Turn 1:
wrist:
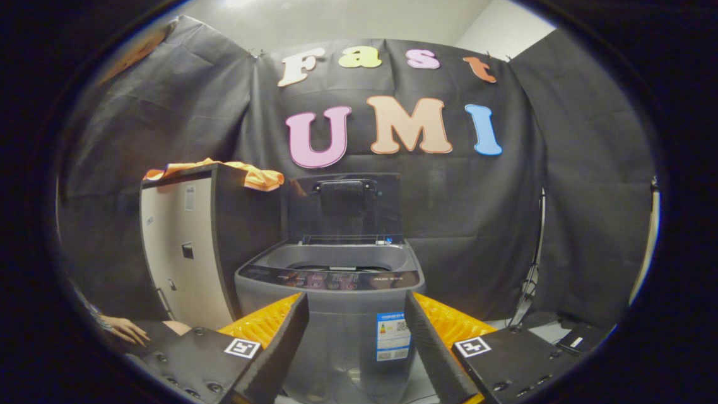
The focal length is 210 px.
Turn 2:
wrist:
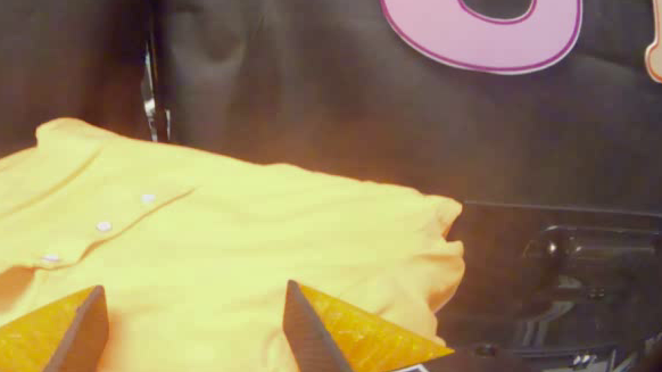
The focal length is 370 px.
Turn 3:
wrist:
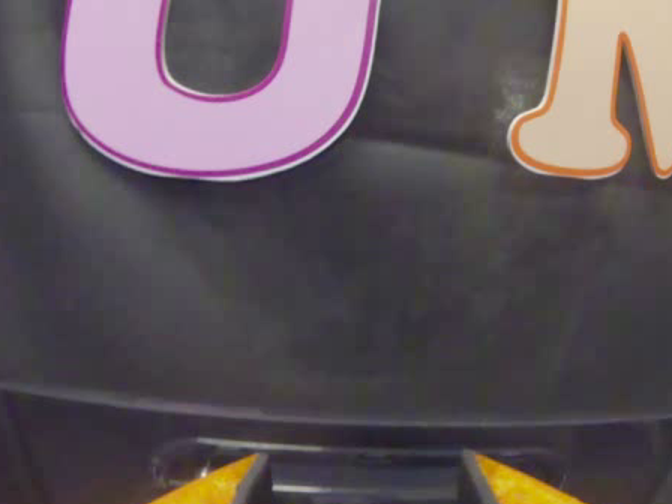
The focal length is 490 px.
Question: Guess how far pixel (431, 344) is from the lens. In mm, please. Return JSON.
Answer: {"value_mm": 400}

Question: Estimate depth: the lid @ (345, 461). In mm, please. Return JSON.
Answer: {"value_mm": 183}

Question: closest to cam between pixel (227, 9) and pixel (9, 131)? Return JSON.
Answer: {"value": "pixel (227, 9)"}

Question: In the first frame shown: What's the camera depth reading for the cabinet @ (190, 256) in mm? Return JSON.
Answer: {"value_mm": 304}

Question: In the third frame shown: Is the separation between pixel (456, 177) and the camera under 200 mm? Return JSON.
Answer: {"value": false}

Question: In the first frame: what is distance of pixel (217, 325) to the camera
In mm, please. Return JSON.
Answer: {"value_mm": 300}

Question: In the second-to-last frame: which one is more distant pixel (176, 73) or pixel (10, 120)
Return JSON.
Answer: {"value": "pixel (176, 73)"}

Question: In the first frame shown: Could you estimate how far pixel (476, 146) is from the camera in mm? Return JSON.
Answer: {"value_mm": 738}

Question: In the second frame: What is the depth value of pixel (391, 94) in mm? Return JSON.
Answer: {"value_mm": 491}

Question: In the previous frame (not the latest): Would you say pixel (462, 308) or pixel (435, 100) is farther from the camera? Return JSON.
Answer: {"value": "pixel (462, 308)"}

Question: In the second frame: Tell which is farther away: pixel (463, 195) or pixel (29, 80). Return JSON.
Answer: {"value": "pixel (463, 195)"}

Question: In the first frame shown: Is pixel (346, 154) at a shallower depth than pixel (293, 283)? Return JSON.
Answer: {"value": false}

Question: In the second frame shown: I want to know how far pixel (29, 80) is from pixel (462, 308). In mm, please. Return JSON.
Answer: {"value_mm": 762}

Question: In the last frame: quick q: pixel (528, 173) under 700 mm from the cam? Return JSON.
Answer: {"value": true}

